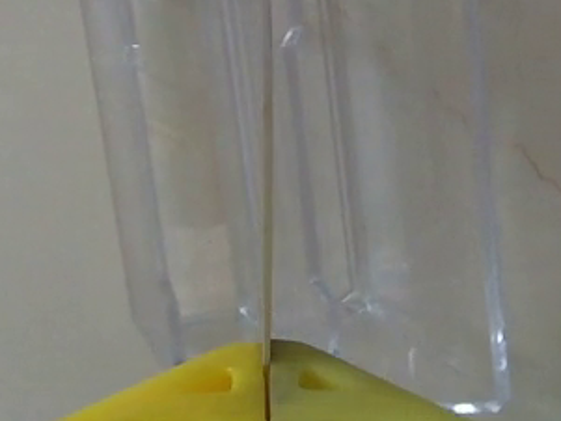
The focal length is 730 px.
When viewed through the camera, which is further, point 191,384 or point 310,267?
point 310,267

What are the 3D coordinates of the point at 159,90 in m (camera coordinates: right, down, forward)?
(-0.032, -0.032, 0.190)

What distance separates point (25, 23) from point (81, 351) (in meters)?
0.092

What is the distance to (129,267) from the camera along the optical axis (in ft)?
0.667

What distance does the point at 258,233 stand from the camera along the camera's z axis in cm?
20.2

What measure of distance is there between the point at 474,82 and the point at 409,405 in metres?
0.134

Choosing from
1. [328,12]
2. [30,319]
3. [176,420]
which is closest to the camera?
[176,420]

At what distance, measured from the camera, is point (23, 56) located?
18.7cm

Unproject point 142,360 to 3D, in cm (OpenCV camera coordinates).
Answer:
(-3.9, 4.2, 21.1)

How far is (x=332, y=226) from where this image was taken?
0.202m

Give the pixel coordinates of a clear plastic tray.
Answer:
[299, 120]

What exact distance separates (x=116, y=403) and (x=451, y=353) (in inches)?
6.03

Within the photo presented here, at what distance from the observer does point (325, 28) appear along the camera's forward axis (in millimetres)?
187

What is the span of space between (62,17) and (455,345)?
140 mm

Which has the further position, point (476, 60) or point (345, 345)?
point (345, 345)

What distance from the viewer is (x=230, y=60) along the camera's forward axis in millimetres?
189

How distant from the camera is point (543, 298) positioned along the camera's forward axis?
8.28 inches

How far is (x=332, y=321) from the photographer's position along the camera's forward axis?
210mm
